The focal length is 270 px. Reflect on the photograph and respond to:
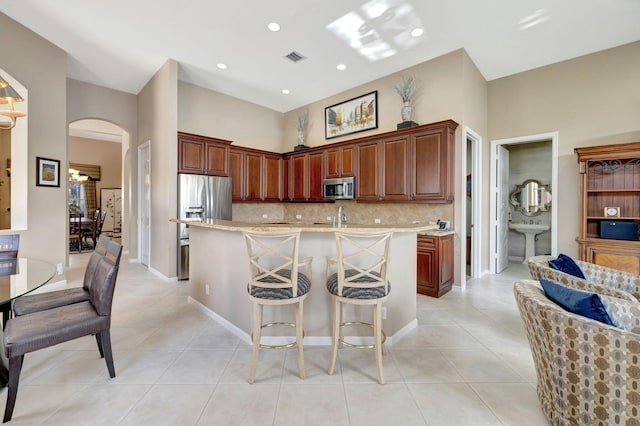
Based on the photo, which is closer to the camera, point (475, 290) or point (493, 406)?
point (493, 406)

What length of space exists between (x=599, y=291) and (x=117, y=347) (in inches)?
149

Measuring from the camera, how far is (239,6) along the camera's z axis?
3164mm

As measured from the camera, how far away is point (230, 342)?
2.54 metres

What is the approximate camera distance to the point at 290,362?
222cm

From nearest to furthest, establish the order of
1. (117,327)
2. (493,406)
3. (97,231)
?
(493,406) → (117,327) → (97,231)

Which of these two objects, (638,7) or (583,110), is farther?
(583,110)

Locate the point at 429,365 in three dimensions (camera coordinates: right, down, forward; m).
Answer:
(0.87, 1.22, 2.19)

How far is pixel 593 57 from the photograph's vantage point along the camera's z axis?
4055 mm

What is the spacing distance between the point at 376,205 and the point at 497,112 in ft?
8.86

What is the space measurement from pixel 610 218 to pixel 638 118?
1.41m

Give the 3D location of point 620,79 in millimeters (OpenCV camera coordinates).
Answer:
(4253, -1889, 3887)

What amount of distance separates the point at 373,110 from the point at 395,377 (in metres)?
4.42

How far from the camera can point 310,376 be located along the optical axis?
2.03 meters

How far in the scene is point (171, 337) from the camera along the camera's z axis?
263 cm

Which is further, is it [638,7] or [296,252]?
[638,7]

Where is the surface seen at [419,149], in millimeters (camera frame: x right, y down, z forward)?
(1537, -981, 4242)

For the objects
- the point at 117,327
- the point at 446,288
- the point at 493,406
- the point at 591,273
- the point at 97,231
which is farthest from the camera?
the point at 97,231

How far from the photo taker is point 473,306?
11.4 ft

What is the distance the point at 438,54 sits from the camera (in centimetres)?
421

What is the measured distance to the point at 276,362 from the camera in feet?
7.28

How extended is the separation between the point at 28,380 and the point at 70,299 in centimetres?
57

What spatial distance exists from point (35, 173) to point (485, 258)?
7243 millimetres
